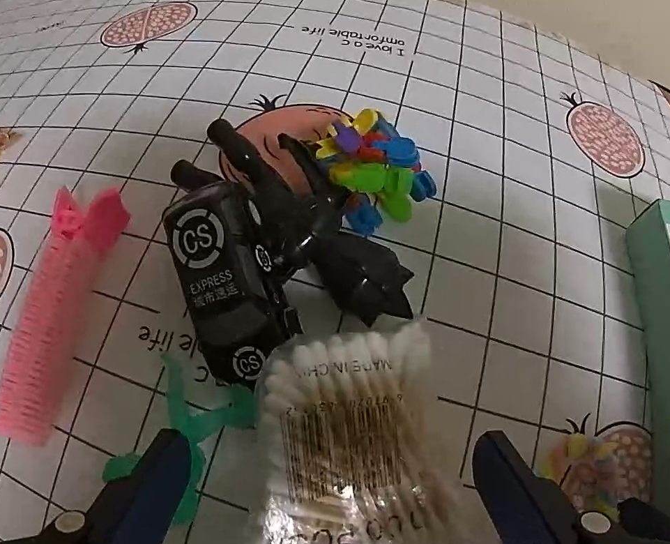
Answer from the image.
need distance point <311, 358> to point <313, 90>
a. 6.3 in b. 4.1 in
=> a. 6.3 in
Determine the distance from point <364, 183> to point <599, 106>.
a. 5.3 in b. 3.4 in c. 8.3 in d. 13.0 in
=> c. 8.3 in
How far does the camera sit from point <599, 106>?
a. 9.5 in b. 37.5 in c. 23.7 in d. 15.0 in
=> a. 9.5 in
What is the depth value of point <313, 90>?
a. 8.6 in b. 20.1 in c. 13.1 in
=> a. 8.6 in
